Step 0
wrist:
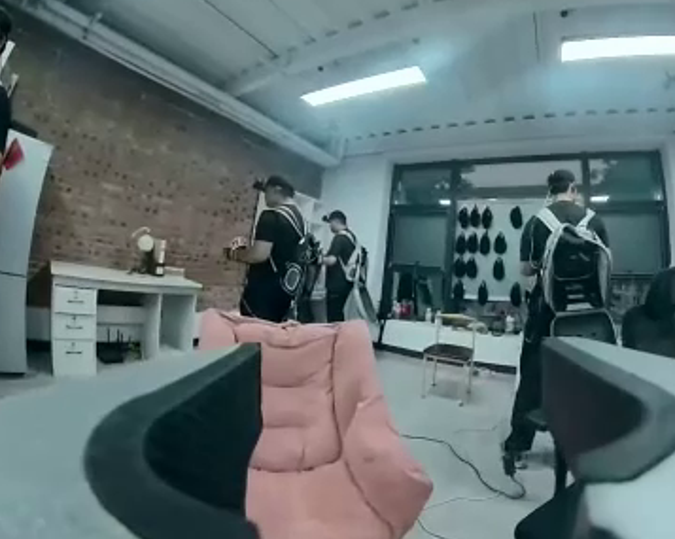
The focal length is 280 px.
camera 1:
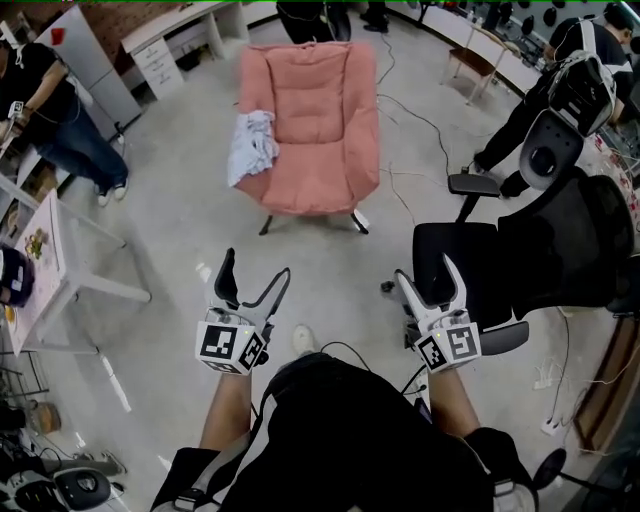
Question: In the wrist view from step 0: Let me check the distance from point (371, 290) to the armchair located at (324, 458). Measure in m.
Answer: About 2.93 metres, straight-line.

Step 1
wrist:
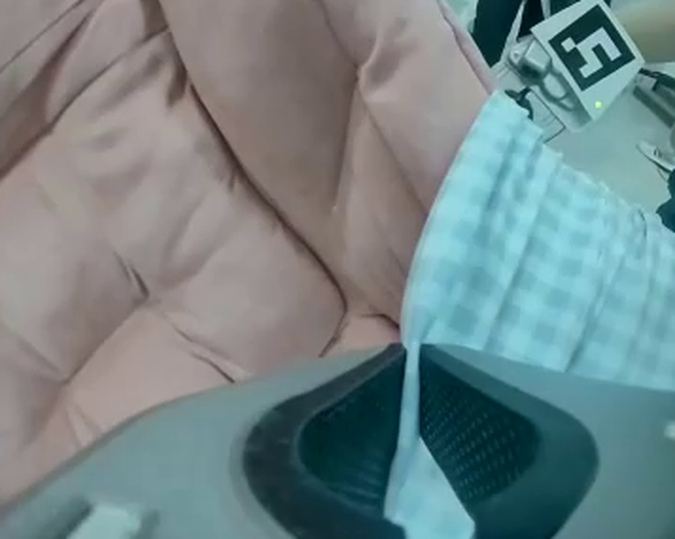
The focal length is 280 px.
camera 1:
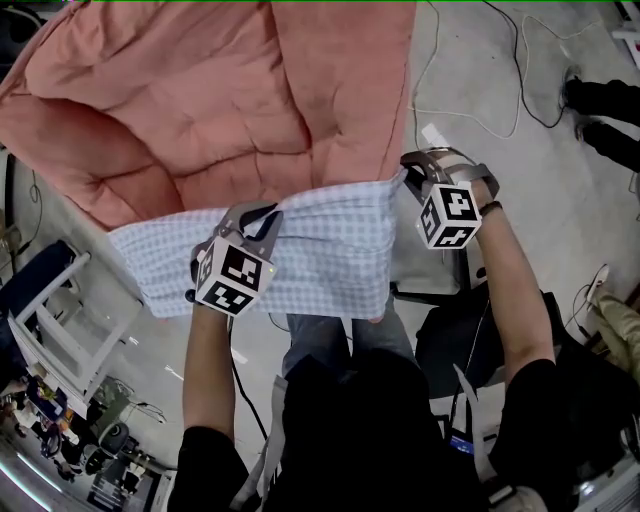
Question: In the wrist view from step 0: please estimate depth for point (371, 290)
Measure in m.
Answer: I'd say 3.80 metres.

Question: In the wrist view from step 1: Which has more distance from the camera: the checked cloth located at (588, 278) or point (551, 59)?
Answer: Point (551, 59) is further.

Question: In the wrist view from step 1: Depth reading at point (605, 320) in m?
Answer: Maybe 0.11 metres.

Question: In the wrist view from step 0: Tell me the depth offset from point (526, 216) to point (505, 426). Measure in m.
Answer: Approximately -1.01 metres.

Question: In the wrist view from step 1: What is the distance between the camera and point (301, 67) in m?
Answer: That's 0.15 metres.

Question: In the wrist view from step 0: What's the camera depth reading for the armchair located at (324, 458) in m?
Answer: 0.94 metres, roughly.

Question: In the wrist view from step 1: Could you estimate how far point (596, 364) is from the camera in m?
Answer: The camera is 0.11 metres from point (596, 364).

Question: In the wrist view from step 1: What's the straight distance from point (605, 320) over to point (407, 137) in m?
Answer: It comes to 0.16 metres.

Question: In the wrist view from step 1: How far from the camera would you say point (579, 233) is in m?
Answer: The camera is 0.12 metres from point (579, 233).

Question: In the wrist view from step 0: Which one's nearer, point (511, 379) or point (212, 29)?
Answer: Point (212, 29), I think.

